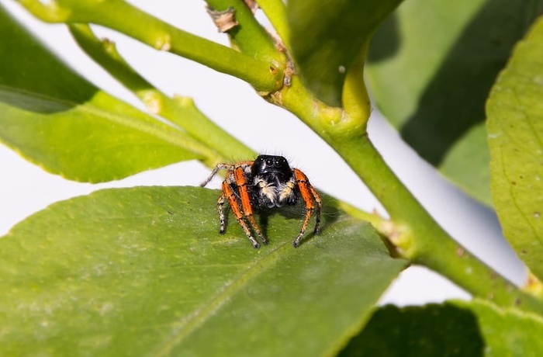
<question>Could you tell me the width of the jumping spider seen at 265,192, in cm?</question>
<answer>1.3 centimeters wide.</answer>
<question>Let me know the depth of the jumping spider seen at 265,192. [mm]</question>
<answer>About 112 millimeters.</answer>
